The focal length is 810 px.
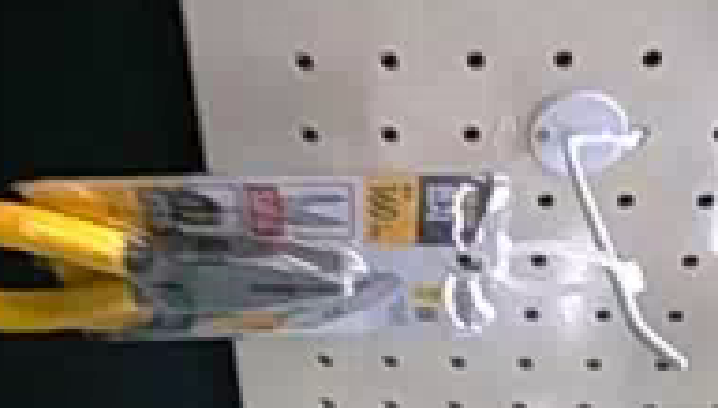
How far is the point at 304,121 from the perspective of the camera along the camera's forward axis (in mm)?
290

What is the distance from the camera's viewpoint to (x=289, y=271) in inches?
9.16

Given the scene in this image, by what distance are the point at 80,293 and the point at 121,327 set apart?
0.018m

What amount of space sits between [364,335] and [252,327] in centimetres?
9.7

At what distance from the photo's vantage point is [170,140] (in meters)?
0.333

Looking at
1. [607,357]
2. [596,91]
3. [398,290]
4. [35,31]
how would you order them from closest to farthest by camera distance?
[398,290], [596,91], [35,31], [607,357]

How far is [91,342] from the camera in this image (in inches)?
16.11

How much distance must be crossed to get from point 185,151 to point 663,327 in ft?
0.694

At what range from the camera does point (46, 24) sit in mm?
306

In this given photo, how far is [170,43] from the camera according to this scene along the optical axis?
306 millimetres

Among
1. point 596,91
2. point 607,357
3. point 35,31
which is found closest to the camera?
point 596,91

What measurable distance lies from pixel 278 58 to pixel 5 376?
264 millimetres

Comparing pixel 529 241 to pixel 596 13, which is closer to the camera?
pixel 596 13

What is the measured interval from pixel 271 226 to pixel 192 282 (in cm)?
2.8

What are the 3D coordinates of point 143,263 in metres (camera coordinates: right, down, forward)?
(-0.062, 0.017, 0.231)

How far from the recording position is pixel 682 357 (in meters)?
0.352

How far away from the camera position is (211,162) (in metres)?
0.302

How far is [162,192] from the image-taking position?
22.2 cm

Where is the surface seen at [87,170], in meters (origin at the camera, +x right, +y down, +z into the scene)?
(-0.119, -0.015, 0.347)

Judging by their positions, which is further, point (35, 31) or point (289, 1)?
point (35, 31)

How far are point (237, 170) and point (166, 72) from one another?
0.050 meters

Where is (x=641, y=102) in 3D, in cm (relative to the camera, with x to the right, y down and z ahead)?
(9.6, -3.5, 28.1)
